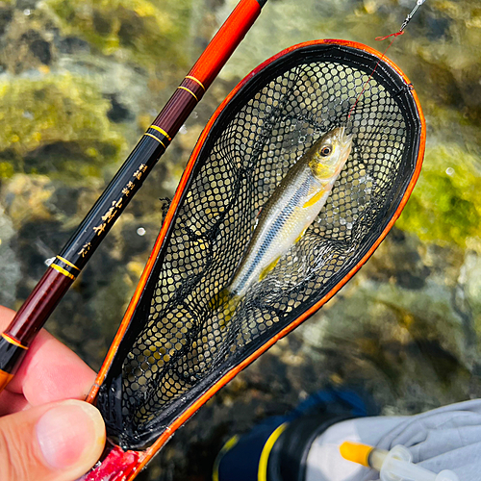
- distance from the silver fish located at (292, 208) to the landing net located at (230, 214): 0.023 m
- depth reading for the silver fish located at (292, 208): 0.179 m
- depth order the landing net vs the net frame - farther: The landing net
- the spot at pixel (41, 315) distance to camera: 0.142 m
